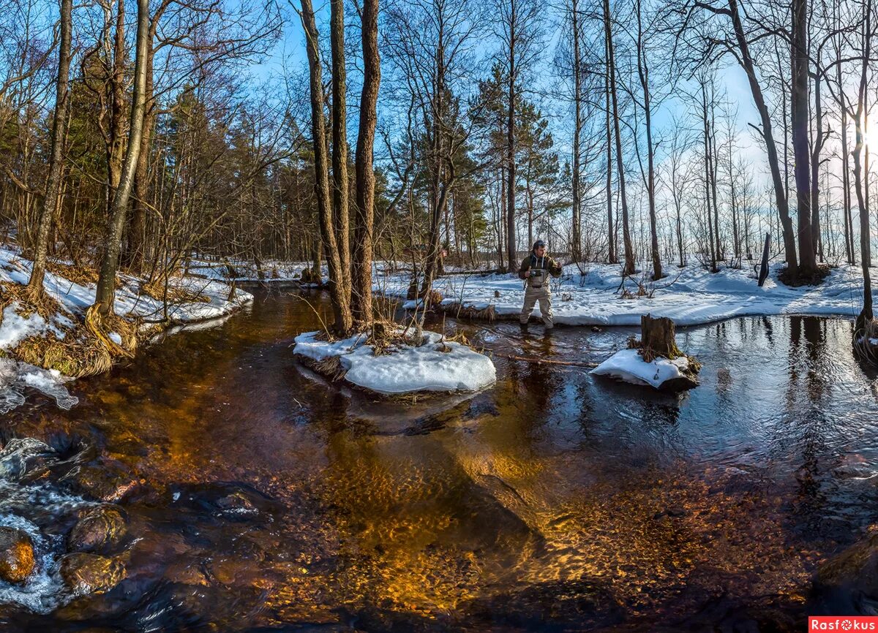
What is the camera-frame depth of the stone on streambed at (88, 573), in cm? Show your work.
Edges: (59, 573), (126, 573)
True size across the line of sight ≈ 38.8 cm
Size in the image = 126 − 59 = 67 px
Focal length ≈ 450 px
Depth = focal length × true size ÷ size in the image = 450 × 38.8 ÷ 67 = 260.6 cm
